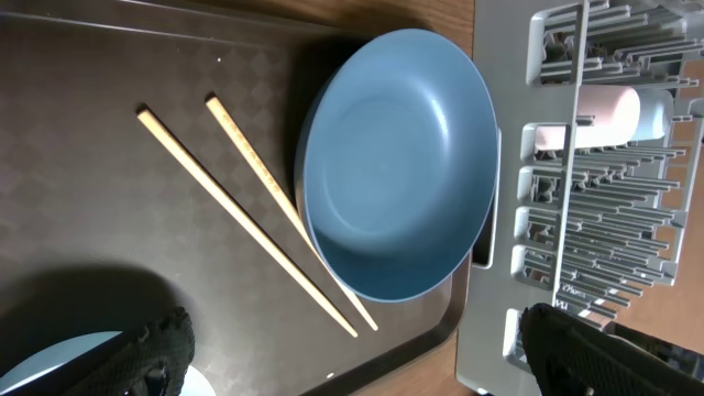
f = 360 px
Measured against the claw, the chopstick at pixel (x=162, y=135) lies left.
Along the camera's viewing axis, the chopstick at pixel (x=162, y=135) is 20.3 cm out.
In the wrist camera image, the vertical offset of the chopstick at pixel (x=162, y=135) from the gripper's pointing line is 1.5 cm up.
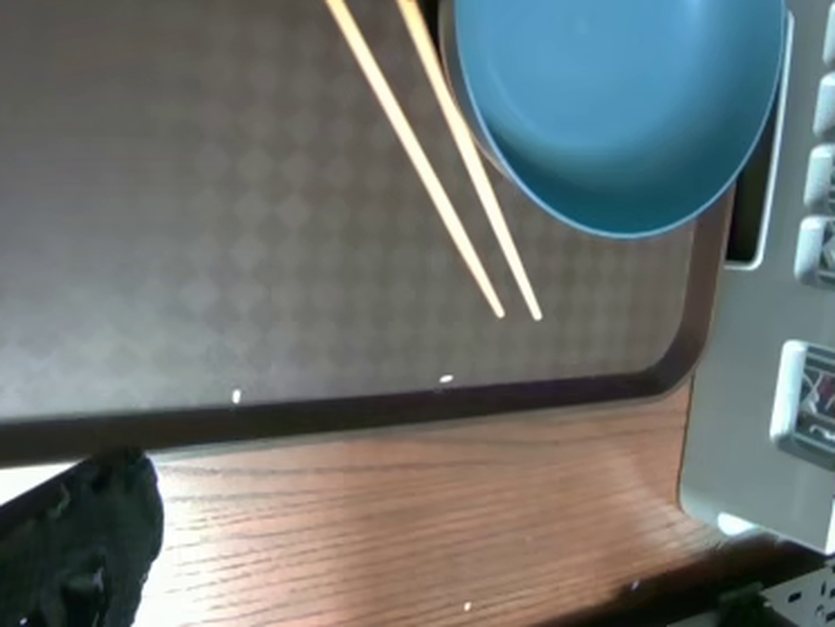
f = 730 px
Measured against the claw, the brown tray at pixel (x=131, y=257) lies left.
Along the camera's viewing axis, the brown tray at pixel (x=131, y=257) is 27.3 cm out.
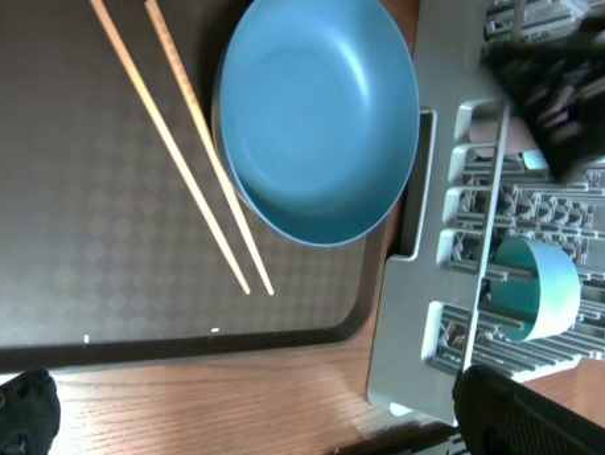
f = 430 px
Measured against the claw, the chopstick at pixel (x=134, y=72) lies left.
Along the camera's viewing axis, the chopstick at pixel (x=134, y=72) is 28.9 cm out.
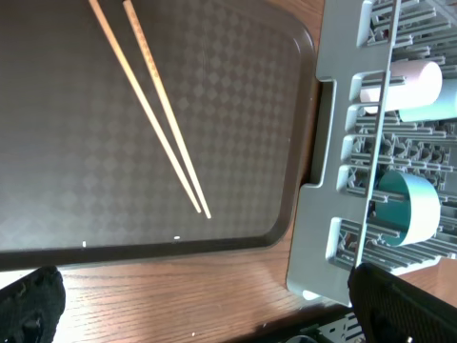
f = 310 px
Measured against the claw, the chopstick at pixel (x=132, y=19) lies left.
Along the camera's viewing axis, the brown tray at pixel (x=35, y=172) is 26.5 cm out.
